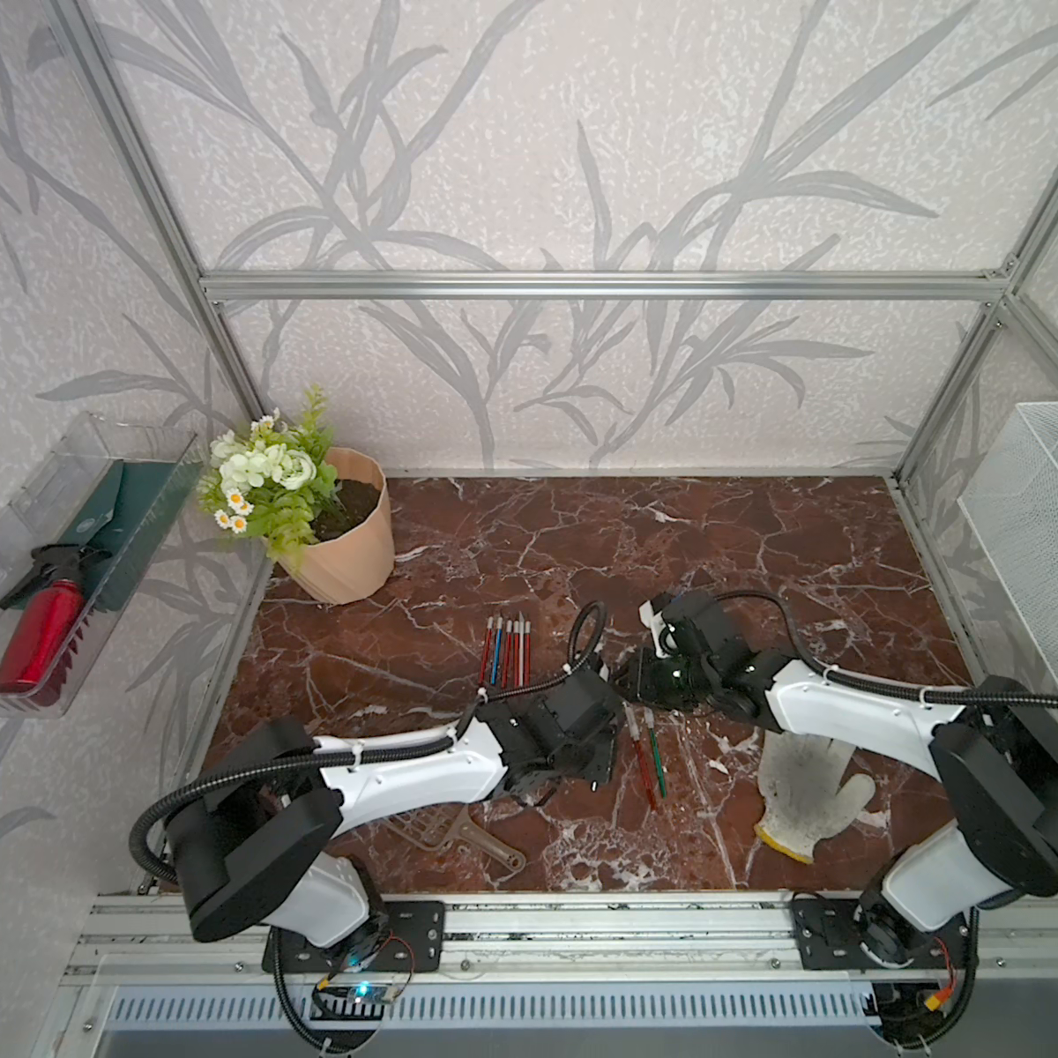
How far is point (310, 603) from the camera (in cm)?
105.3
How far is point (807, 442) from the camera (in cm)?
123.5
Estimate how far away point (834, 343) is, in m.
1.067
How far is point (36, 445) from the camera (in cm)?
69.6
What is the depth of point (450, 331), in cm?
105.0
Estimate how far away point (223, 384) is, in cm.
106.7
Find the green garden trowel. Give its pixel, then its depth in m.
(134, 507), 0.747 m
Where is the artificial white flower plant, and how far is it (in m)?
(271, 476), 0.806 m
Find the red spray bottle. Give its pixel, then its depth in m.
(47, 602), 0.617 m
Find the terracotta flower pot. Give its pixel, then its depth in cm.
(353, 551), 90.9 cm
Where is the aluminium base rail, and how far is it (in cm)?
(107, 940), 76.3 cm
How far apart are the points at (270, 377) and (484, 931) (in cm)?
90.5
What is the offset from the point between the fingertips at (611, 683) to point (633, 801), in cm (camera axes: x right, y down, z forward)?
2.7, 14.8, -3.0
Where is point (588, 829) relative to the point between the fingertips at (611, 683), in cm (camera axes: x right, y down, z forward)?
-3.3, 17.5, -4.9
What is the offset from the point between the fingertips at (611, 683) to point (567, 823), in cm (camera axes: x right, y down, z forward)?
-6.0, 17.0, -4.6
